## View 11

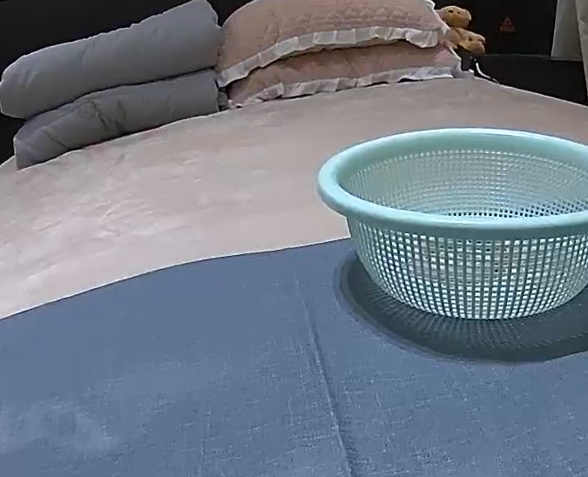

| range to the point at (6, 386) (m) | 0.31 |
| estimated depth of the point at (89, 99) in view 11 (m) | 1.35 |
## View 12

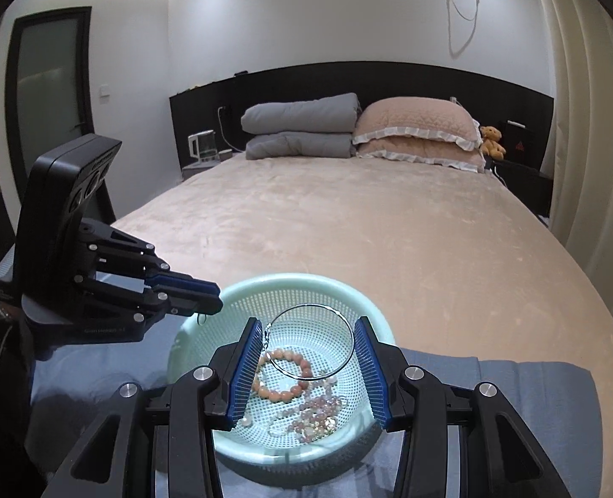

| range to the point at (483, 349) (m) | 0.25 |
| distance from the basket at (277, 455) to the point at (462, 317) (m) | 0.30 |
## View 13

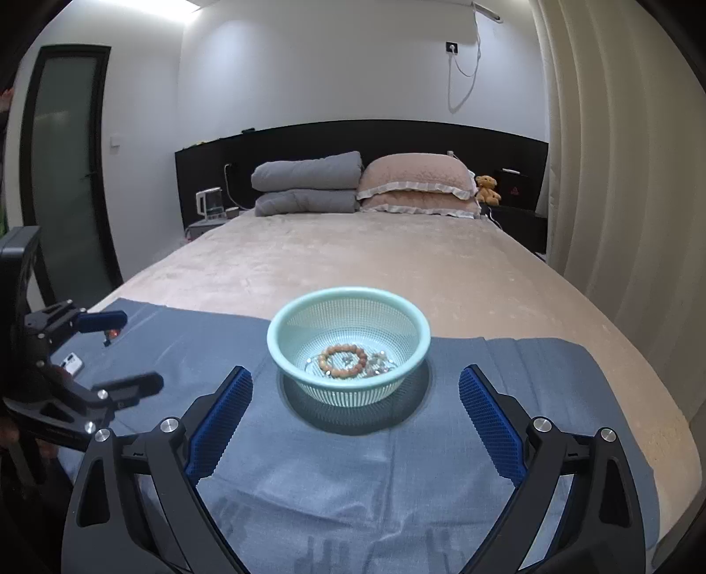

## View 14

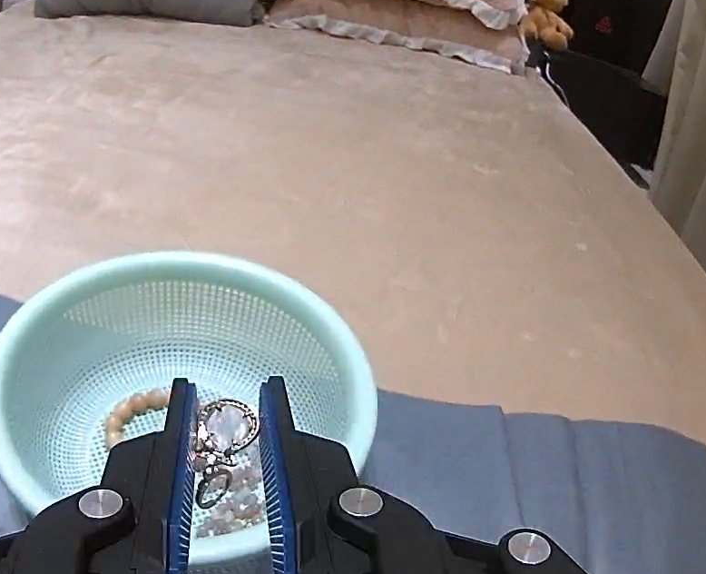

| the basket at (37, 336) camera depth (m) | 0.28 |
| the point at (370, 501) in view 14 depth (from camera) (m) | 0.08 |
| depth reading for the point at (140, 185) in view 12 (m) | 1.75 |
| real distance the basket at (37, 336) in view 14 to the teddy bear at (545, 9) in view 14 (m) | 1.69 |
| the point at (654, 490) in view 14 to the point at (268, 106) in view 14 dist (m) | 0.70 |
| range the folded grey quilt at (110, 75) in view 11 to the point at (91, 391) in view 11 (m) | 1.24 |
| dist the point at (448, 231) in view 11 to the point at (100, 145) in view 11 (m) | 1.21 |
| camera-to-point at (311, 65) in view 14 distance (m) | 1.01 |
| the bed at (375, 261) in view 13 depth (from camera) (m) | 0.75 |
